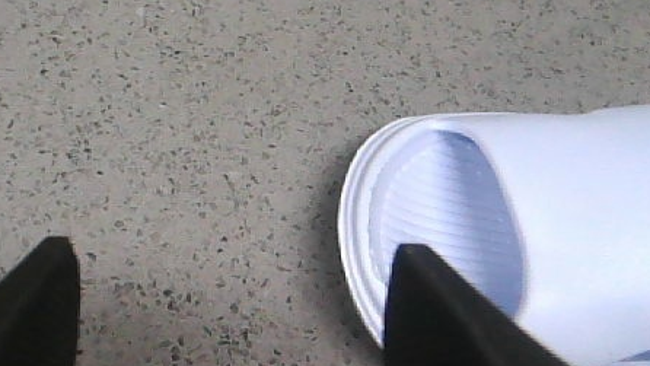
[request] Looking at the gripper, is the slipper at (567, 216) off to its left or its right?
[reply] right
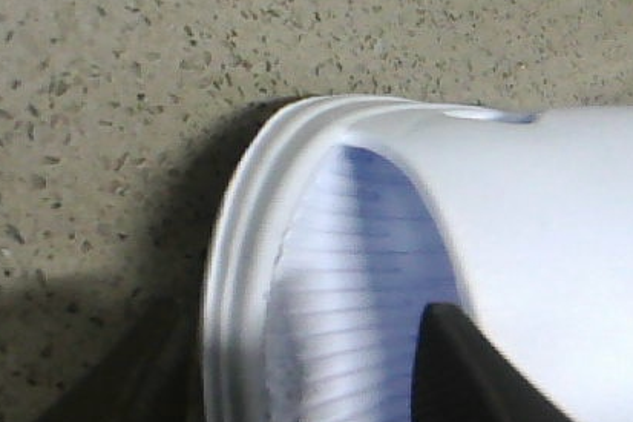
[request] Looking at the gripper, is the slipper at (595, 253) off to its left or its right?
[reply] right
